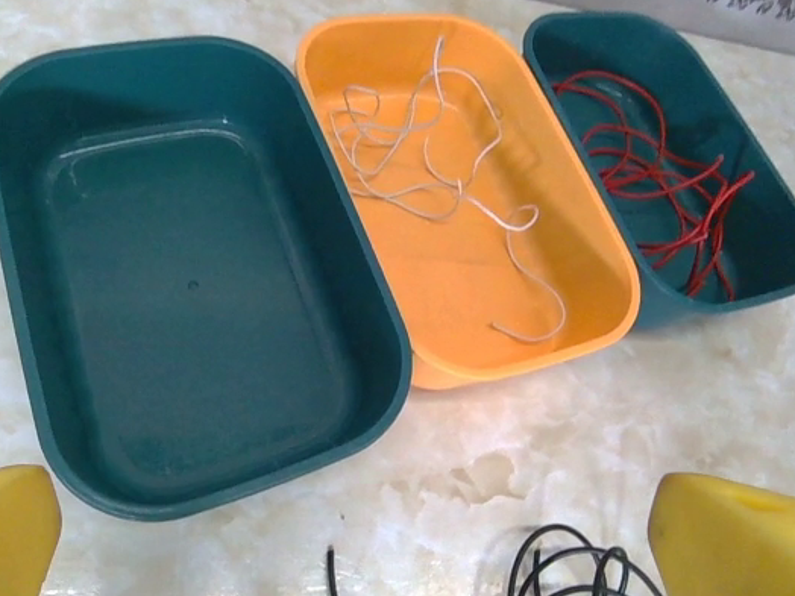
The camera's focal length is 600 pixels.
How much lateral travel brings the tool tip in line with the orange plastic tray seen at (455,281)? Tell me briefly. Answer: 6.6 centimetres right, roughly.
What is the depth value of the orange plastic tray seen at (455,281)? Tell me briefly. Answer: 38.7 centimetres from the camera.
How far is the teal tray seen at (216,349) beyond where the jaws currently end, along the gripper axis? Tell me briefly. Answer: About 20.8 centimetres.
What lateral offset separates the teal tray seen at (216,349) from the gripper's fingertips? Tell me briefly. Answer: It's 7.5 centimetres left.
